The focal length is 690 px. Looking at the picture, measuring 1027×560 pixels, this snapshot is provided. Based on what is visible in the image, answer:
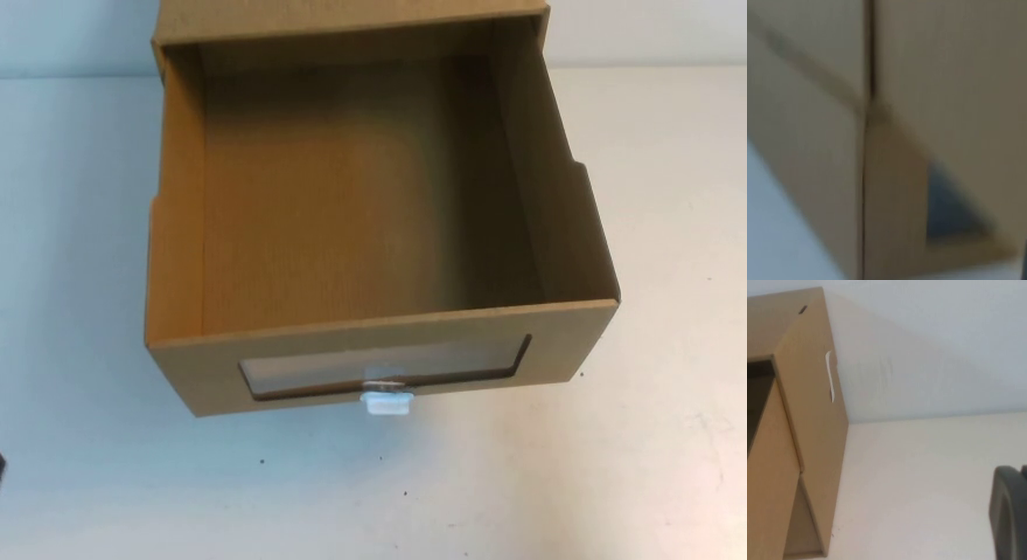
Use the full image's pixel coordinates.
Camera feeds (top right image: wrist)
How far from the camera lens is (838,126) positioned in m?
0.441

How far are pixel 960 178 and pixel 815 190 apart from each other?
197 millimetres

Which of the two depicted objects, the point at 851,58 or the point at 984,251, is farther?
the point at 984,251

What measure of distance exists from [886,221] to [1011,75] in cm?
19.2

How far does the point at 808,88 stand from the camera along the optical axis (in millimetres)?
486

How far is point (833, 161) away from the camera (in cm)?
45.9

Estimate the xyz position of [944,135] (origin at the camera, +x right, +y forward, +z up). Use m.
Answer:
(0.027, 0.335, 0.002)

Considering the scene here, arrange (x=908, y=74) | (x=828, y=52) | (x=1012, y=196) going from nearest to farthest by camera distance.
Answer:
(x=1012, y=196)
(x=908, y=74)
(x=828, y=52)

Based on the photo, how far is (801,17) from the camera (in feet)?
1.571

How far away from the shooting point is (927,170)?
0.450m

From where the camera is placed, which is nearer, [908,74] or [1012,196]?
[1012,196]

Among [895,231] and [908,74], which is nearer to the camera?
[908,74]

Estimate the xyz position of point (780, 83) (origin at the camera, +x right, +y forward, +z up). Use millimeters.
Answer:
(-84, 543, 45)

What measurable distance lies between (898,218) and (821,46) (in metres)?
0.123

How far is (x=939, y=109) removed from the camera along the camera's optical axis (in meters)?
0.337

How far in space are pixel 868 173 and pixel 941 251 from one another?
89 mm

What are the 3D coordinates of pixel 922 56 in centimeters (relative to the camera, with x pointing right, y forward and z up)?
(1.7, 34.5, 4.1)

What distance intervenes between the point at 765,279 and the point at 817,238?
6.2cm

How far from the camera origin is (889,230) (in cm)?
45.3

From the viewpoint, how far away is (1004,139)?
29.0cm

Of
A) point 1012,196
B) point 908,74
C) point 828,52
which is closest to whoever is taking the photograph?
point 1012,196

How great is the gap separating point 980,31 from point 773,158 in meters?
0.335

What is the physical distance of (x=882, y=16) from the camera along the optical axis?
1.243 ft
